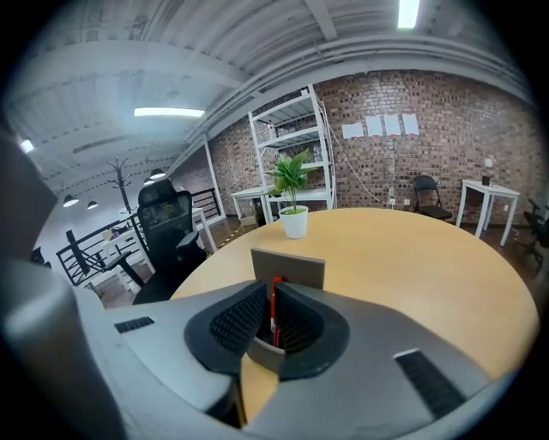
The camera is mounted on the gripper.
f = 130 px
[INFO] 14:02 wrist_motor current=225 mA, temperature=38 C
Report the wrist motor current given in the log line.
225 mA
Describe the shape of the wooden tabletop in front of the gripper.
The tabletop is round, with a smooth curved edge.
What's the range from the camera to the surface at (206, 189)? No need to be exact.
roughly 145 inches
The plant pot at (293, 221) and the grey pen holder at (288, 267): which one is nearer to the camera?
the grey pen holder
Is the surface at (276, 267) less than 9.7 inches out from the lens? Return a boolean.
true
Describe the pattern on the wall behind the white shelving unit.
The wall has a brick pattern in mixed brown and pale tones.
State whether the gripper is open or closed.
Mostly closed, with a narrow gap
